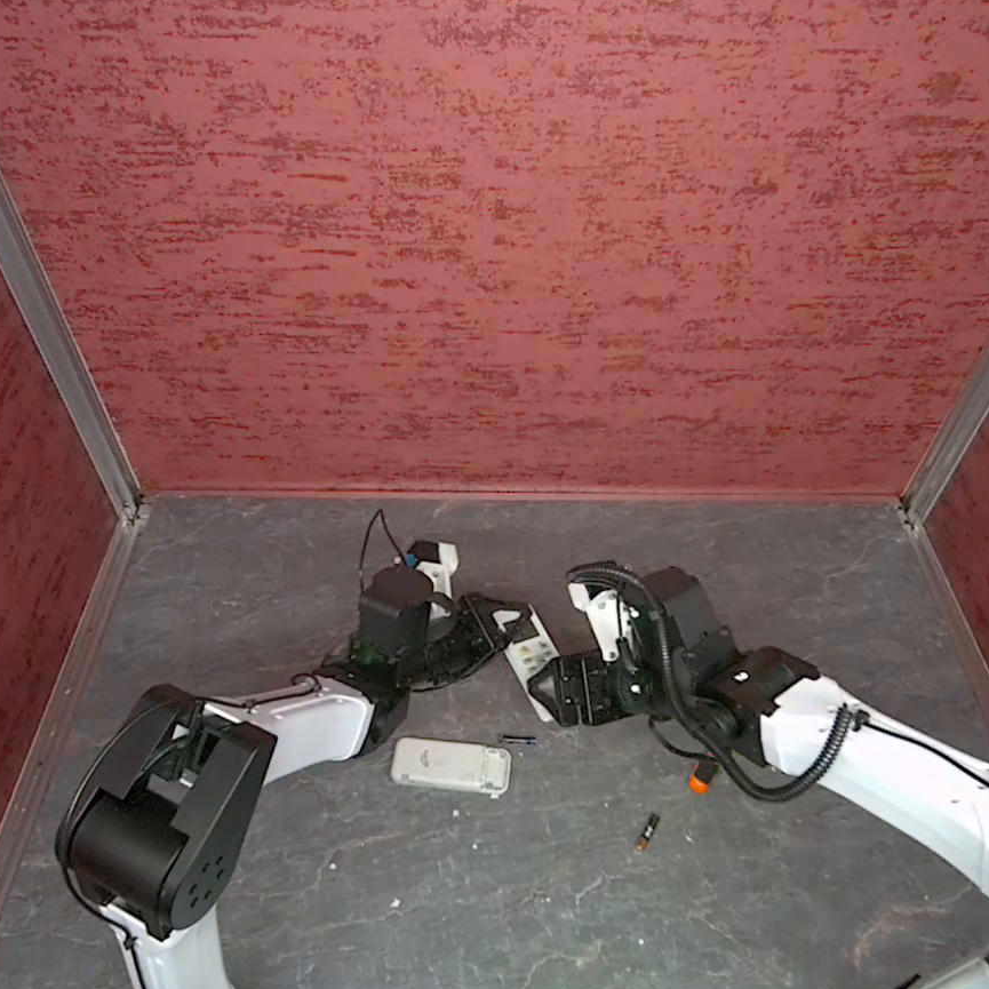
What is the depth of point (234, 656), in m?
1.061
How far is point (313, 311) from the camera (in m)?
1.027
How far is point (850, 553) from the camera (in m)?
1.182
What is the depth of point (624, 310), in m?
1.022
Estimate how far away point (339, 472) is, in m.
1.247
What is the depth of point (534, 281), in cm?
99.5
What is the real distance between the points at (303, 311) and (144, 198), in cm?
20.8
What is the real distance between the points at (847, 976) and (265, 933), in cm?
58.4
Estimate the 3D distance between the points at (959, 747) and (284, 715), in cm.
44.8
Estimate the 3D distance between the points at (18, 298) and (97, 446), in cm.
24.9
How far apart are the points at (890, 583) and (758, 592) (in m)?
0.189
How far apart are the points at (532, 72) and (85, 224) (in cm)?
53.3
